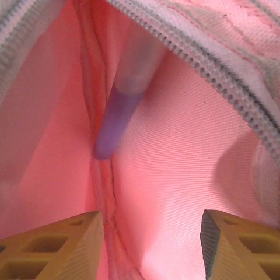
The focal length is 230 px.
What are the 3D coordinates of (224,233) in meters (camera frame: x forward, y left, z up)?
(0.070, -0.027, -0.029)

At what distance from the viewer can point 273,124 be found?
5.7 cm

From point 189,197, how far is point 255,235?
49 millimetres

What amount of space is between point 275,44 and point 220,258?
0.216 ft

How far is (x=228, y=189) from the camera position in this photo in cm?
9.4

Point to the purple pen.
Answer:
(119,117)

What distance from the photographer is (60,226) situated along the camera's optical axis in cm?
7.8

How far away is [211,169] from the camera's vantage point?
100 mm

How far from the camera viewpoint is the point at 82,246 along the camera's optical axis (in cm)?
7.0

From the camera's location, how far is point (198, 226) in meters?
0.12

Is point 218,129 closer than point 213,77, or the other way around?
point 213,77

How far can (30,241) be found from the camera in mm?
70

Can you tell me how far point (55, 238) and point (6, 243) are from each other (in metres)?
0.01

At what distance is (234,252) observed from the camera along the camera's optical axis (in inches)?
2.37

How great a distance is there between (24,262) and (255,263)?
59 mm

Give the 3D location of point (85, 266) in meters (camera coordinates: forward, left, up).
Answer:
(0.074, 0.017, -0.040)
